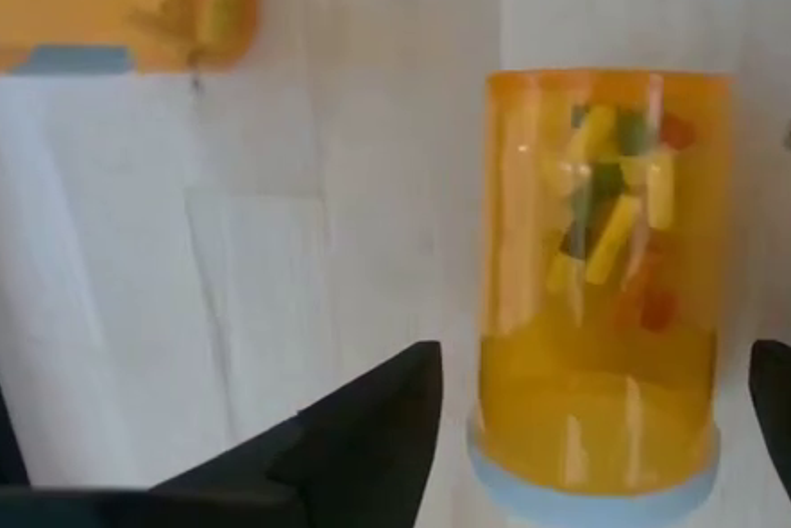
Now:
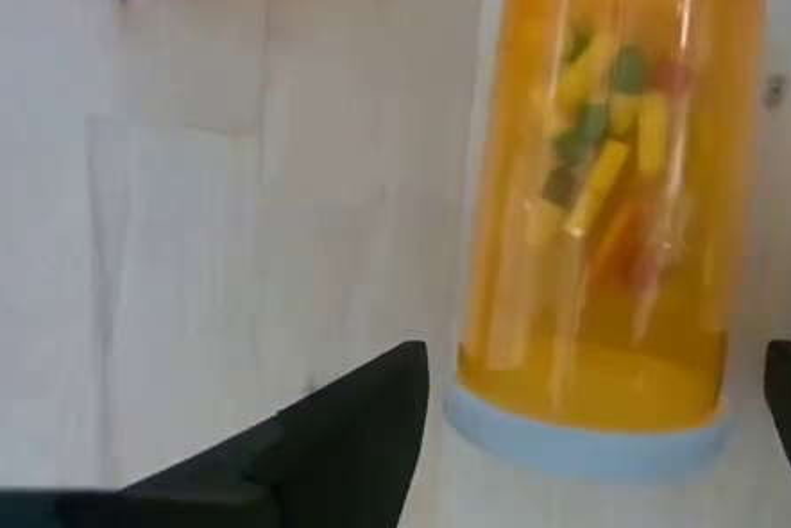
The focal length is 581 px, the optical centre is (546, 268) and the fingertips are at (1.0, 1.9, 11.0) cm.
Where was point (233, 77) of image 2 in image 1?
[294, 147]
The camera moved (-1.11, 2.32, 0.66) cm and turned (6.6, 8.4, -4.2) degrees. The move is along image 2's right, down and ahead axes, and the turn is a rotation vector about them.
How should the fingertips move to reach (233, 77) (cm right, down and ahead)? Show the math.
Same point in image 1: (294, 147)
Lens distortion: small
Without the rotation = (294, 147) rotated by (-6.6, -8.4, 4.2) degrees = (199, 187)
Parallax in y = 187 - 77 = 110 px
Pixels from centre = 187 - 268 = -81 px
Depth = (focal length × move down - pixels from centre × move ahead) / parallax = (581 × 2.32 - (-81) × 0.66) / 110 = (1347.92 - (-53.46)) / 110 = 1401.38 / 110 = 12.7 cm
Right of the camera = (x - centre x) × depth / focal length = (233 - 546) × 12.7 / 581 = -6.8 cm
Down from the camera = (y - centre y) × depth / focal length = (77 - 268) × 12.7 / 581 = -4.2 cm
From the fingertips = (right, down, depth) - fingertips = (-6.8, -4.2, 12.7) - (1.0, 1.9, 11.0) = (-7.8, -6.1, 1.7) cm
Between the fingers? no
